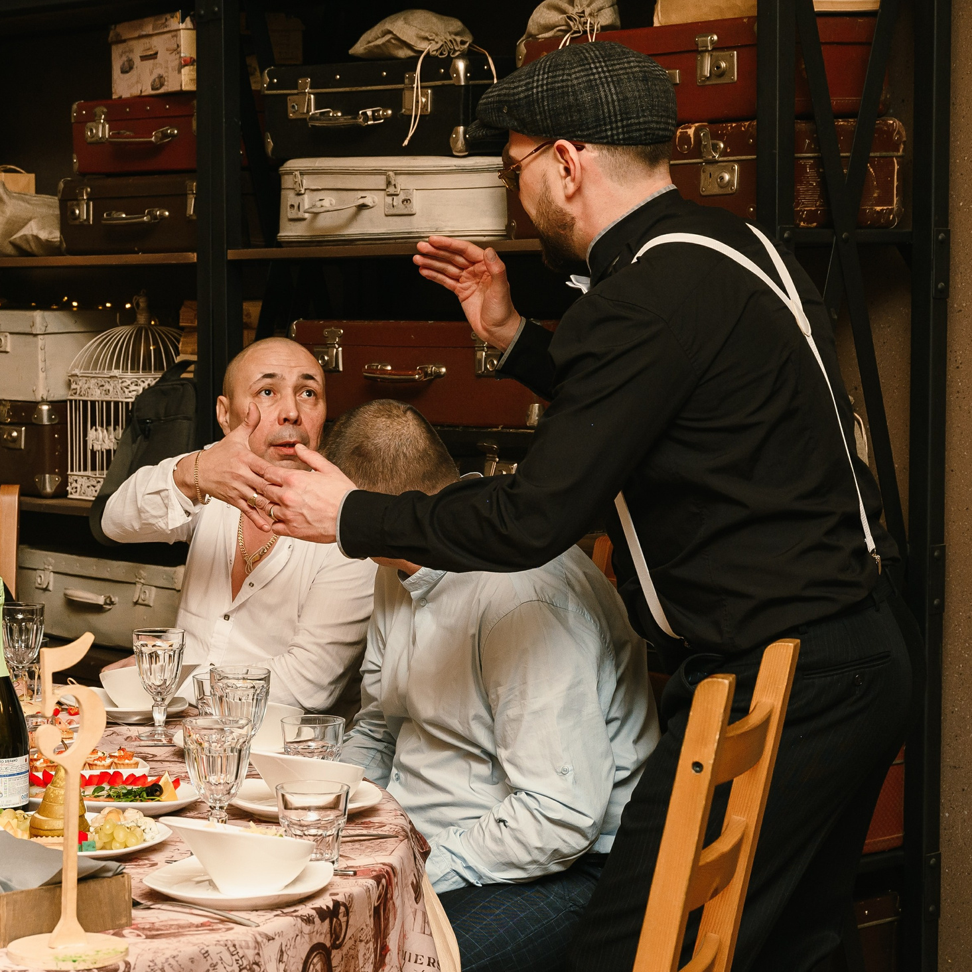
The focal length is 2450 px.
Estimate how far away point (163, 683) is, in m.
3.577
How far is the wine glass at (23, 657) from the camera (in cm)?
407.8
